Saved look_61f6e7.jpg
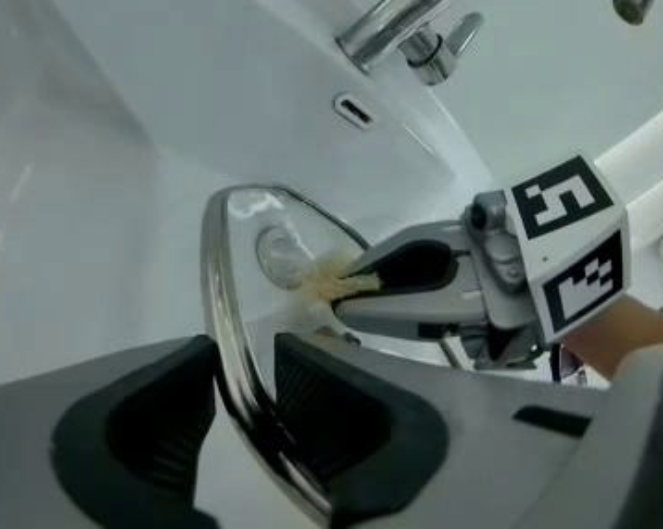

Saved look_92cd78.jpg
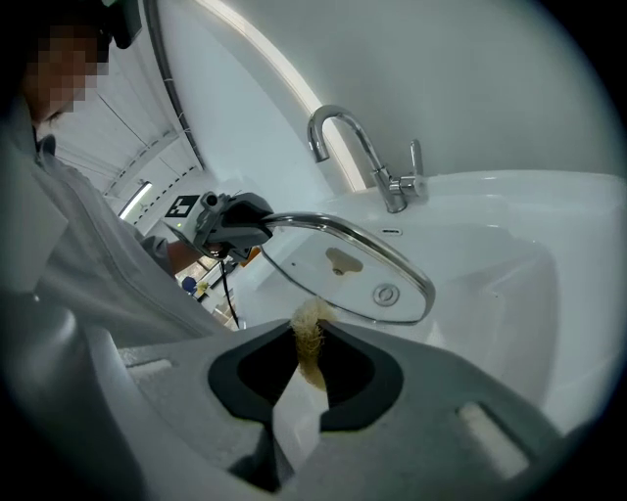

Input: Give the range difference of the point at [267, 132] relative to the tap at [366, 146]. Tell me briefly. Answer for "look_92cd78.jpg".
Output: The point at [267, 132] sits 0.281 m further back.
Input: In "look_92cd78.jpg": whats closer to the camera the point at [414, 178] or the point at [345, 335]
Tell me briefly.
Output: The point at [345, 335].
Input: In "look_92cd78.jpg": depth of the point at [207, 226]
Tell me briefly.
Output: The depth is 0.205 m.
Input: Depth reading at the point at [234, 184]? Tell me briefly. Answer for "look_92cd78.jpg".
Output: The point at [234, 184] sits about 1.237 m away.
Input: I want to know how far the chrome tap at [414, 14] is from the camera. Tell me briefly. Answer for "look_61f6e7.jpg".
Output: 0.190 m from the camera.
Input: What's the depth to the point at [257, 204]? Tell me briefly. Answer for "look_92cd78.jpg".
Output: Around 0.208 m.
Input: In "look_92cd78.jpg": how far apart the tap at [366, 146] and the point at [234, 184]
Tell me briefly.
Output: About 1.346 m.
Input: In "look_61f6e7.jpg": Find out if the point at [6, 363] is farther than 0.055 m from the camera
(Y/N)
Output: Y.
